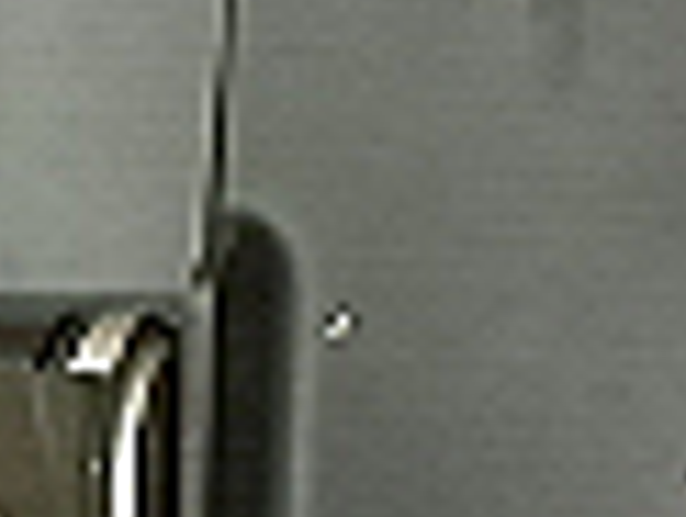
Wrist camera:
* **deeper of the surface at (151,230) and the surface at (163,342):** the surface at (151,230)
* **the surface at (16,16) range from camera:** 51.4 centimetres
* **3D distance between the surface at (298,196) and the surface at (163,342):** 10.1 centimetres
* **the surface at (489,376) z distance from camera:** 40.8 centimetres
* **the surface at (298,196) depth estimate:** 43.1 centimetres
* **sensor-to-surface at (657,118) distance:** 42.7 centimetres
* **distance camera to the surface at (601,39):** 43.6 centimetres
